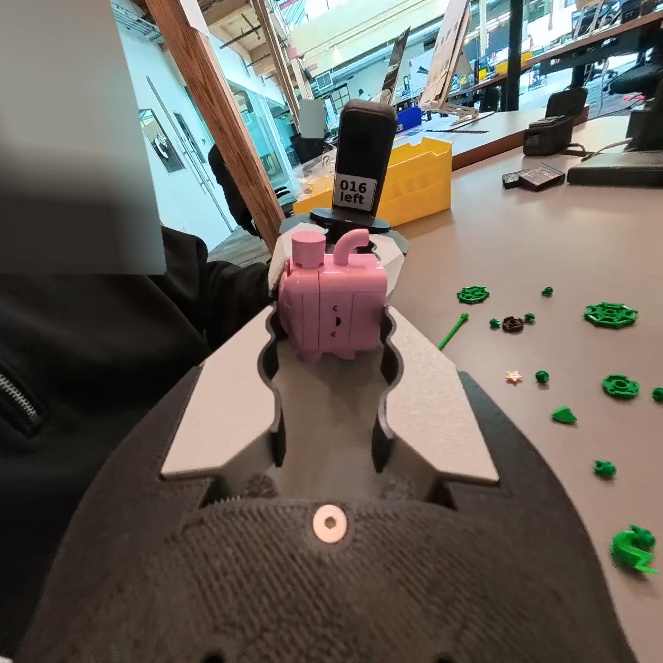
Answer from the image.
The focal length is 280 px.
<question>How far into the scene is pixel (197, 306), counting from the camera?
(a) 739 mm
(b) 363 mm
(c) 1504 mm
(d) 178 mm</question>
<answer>b</answer>
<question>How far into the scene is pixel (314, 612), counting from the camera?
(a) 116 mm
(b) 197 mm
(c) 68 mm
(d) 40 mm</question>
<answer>d</answer>
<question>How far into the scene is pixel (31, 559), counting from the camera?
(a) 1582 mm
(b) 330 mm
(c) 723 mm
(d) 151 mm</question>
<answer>d</answer>
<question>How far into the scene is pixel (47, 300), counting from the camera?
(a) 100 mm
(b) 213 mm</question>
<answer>b</answer>
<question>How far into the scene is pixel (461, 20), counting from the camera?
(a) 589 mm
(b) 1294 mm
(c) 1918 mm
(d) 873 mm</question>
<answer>d</answer>
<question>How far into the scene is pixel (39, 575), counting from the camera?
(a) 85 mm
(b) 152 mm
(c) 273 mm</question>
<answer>b</answer>
